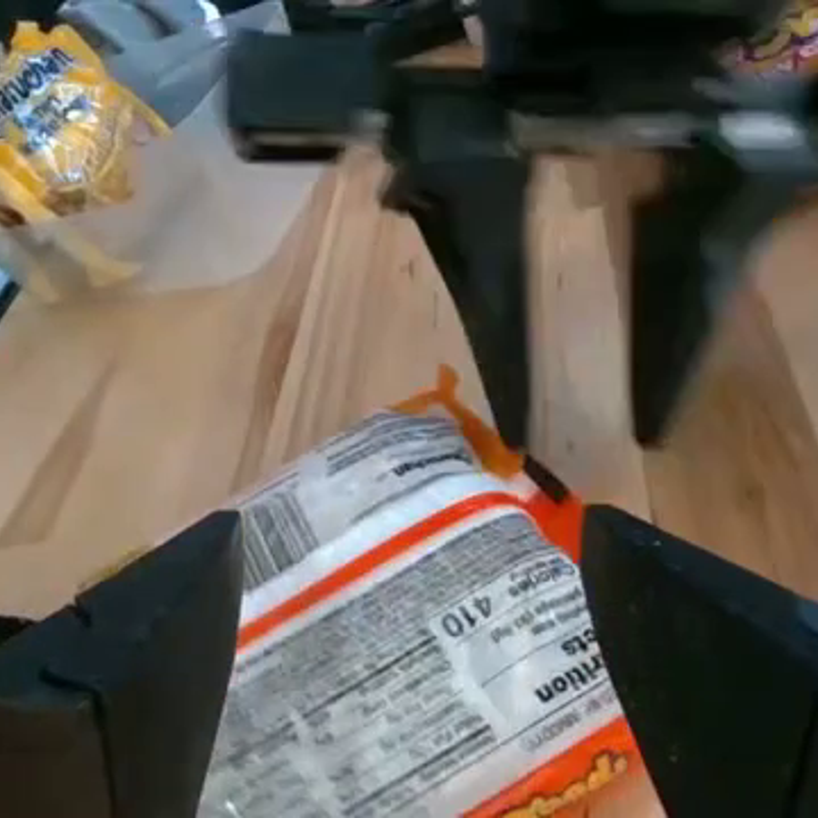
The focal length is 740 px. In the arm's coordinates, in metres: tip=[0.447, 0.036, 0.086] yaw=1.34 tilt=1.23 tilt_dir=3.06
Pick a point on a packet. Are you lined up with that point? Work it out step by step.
Packet: at (407, 660)
Going straight down, the gripper lands at: (526, 724)
Gap right in the image ≈ -0.022 m
Gap up in the image ≈ 0.015 m
Image right, in the arm's axes = (cos(yaw), sin(yaw)) = (cos(1.34), sin(1.34)) = (0.229, 0.973)
Image up, in the arm's axes = (-sin(yaw), cos(yaw)) = (-0.973, 0.229)
Move = gap right × image right + gap up × image up = -0.022 × (0.229, 0.973) + 0.015 × (-0.973, 0.229) = (-0.020, -0.018) m
Target = tip + move = (0.447, 0.036) + (-0.020, -0.018) = (0.427, 0.018) m
Distance to move = √((-0.020)² + (-0.018)²) = 0.027 m
Lined up (within 0.02 m)? 0.027 ≥ 0.02, so no
